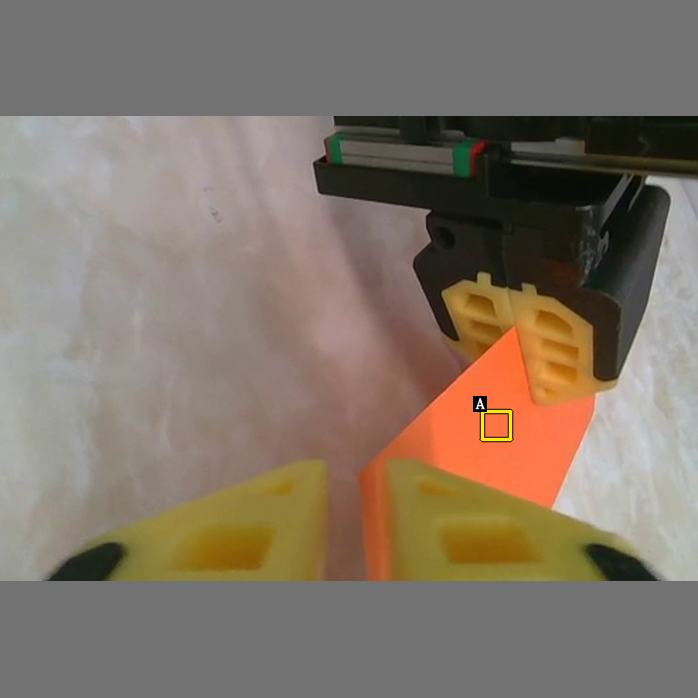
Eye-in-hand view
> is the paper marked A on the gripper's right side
Yes.
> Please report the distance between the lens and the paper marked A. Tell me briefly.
Looking through the camera, the paper marked A is about 131 millimeters away.
